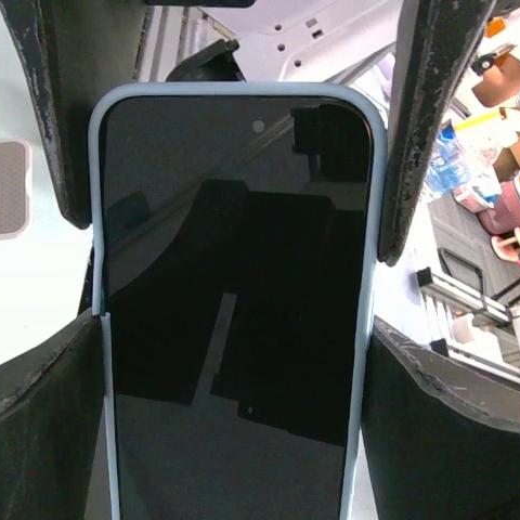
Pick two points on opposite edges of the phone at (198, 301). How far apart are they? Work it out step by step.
Real span ≈ 7.1 cm
Edges: (93, 301), (371, 301)
Apparent span = 371 − 93 = 278 px
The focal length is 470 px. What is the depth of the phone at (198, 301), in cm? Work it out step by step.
Depth = focal length × real span ÷ apparent span = 470 × 7.1 ÷ 278 = 12.0 cm
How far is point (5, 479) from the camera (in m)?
0.073
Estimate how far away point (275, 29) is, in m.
0.368
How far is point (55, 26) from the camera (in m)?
0.102
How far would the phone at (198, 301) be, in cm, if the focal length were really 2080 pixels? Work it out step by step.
Depth = focal length × real span ÷ apparent span = 2080 × 7.1 ÷ 278 = 53.1 cm
